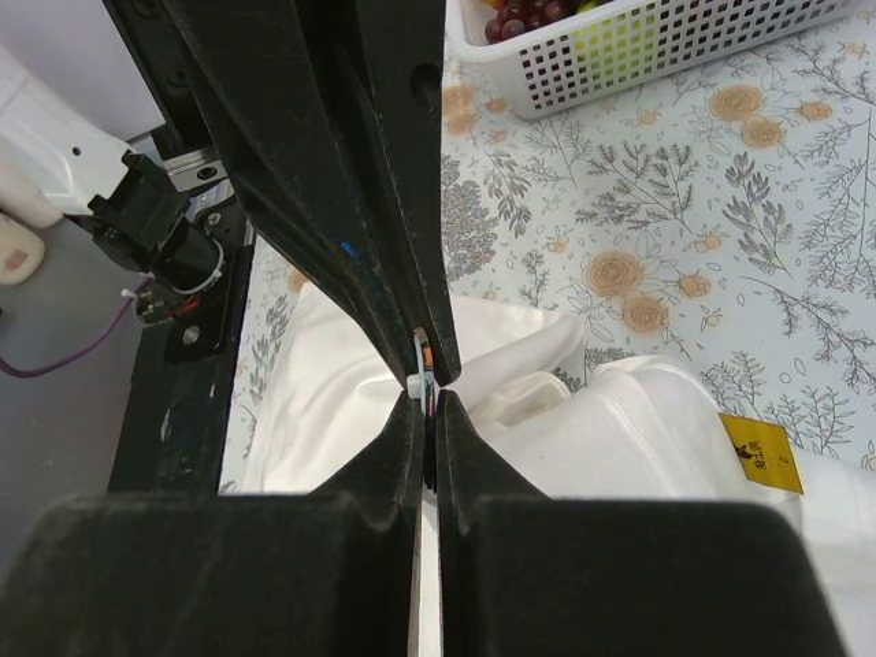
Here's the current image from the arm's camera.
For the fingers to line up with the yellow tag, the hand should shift 152 millimetres to the right.
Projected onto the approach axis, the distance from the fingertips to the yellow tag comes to 40 millimetres.
